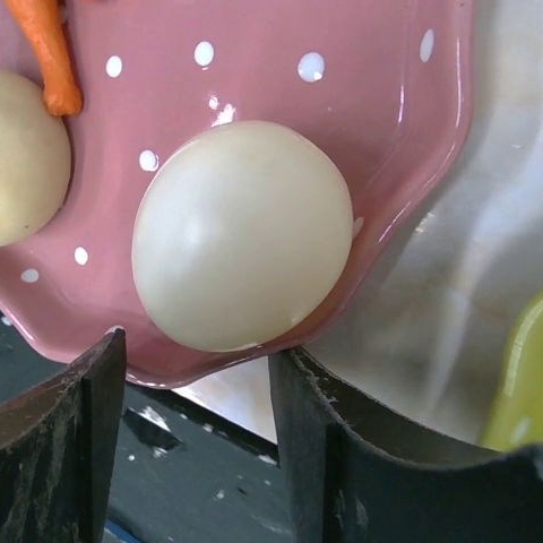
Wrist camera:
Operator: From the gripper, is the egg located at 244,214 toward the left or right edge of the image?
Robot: Right.
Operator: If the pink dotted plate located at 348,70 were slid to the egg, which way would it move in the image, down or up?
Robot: Down.
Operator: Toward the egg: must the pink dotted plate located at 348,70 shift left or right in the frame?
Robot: Left.
